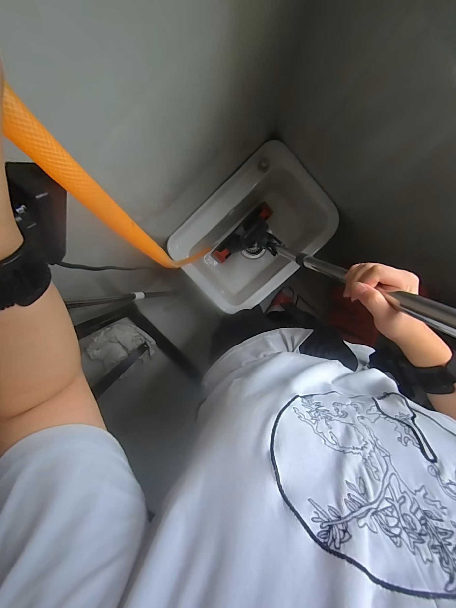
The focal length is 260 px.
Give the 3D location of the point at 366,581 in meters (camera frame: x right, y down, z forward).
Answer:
(0.068, 0.137, 0.128)

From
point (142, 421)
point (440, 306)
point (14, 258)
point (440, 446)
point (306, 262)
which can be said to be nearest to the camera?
point (14, 258)

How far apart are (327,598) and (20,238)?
0.245 m

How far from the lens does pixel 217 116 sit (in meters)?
0.763

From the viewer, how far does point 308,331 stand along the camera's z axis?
400 mm

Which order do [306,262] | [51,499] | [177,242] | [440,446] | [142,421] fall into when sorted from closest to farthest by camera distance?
1. [51,499]
2. [440,446]
3. [306,262]
4. [177,242]
5. [142,421]

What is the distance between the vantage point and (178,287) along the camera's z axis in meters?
1.317

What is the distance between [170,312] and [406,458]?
1.221 m

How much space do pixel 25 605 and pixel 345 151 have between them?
113.6 centimetres

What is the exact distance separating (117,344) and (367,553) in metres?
1.306

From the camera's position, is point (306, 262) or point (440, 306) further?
point (306, 262)

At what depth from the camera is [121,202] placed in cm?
78.5

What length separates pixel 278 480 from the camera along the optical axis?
168 mm

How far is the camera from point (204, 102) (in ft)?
2.410

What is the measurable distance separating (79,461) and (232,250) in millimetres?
912

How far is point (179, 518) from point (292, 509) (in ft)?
0.231

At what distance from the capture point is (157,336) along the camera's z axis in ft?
4.262

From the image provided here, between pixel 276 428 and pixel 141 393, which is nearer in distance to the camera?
pixel 276 428

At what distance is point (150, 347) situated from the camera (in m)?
1.278

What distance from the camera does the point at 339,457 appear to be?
17.9cm

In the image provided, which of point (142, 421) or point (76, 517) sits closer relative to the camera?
point (76, 517)

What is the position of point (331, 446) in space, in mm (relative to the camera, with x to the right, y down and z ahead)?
(75, 103, 188)

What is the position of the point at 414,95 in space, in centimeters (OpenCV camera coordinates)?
(48.7, -54.4, 67.6)
